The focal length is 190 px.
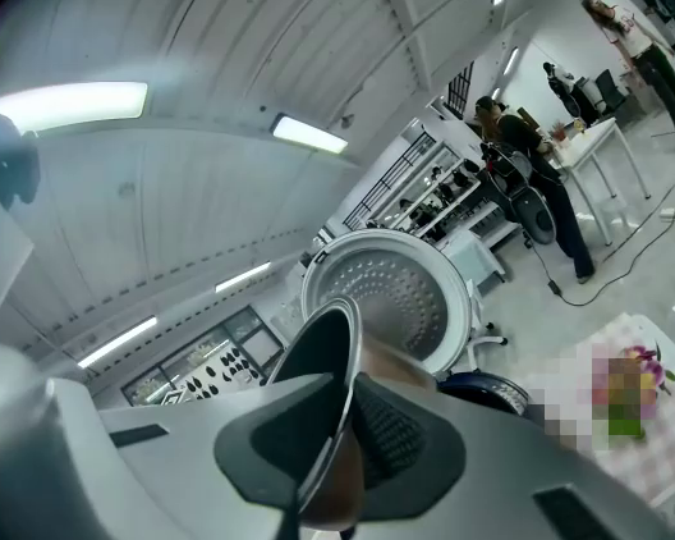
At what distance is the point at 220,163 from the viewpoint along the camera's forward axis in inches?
64.63

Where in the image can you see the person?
(531, 149)

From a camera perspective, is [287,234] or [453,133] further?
[287,234]

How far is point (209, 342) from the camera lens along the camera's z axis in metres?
3.641

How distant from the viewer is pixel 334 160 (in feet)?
9.050

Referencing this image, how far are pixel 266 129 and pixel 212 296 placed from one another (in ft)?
11.198

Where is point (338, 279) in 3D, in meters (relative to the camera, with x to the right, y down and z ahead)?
(0.001, 0.015, 0.305)

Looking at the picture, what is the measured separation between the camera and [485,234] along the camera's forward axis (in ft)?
8.572

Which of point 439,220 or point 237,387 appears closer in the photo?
point 439,220

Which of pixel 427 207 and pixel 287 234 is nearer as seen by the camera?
pixel 427 207

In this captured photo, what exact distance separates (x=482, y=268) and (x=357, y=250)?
7.352ft

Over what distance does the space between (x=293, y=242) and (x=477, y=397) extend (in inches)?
173.55

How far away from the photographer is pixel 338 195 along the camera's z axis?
395.1cm

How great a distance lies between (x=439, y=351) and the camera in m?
0.254

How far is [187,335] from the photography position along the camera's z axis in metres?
3.358

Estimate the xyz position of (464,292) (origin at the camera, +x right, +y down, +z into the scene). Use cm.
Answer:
(16.0, 2.7, 21.4)

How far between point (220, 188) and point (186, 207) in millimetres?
424

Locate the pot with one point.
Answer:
[317,355]

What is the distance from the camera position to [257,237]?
3361 millimetres
